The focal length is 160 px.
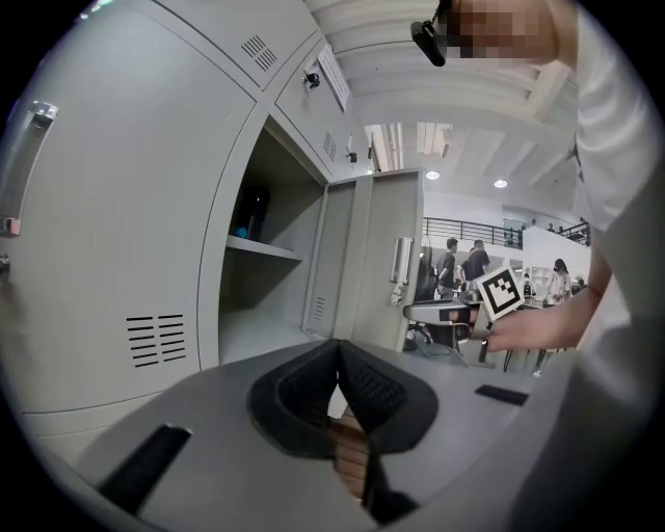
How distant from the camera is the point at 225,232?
0.182m

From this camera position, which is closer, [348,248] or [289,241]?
[348,248]

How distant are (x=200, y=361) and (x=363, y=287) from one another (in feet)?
1.079

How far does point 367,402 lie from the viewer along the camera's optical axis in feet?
0.222

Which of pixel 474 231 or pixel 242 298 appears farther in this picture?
pixel 474 231

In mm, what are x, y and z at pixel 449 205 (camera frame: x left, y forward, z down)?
(-3705, 4219, -1938)

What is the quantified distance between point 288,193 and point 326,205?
0.148 m

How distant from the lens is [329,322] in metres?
0.395

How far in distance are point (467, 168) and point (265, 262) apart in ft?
18.506

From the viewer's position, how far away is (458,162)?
3.366m

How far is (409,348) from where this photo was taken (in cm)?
181.8

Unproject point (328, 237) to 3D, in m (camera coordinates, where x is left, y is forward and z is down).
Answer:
(0.015, 0.420, -0.076)

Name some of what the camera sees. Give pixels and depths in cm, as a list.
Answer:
- door (379, 261): 34.2 cm

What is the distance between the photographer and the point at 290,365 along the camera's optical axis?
0.219 feet

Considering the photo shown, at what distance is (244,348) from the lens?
26.0 centimetres

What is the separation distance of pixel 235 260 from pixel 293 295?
11.62 inches

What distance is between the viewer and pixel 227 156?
15.7 centimetres

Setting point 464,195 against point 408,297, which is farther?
point 464,195
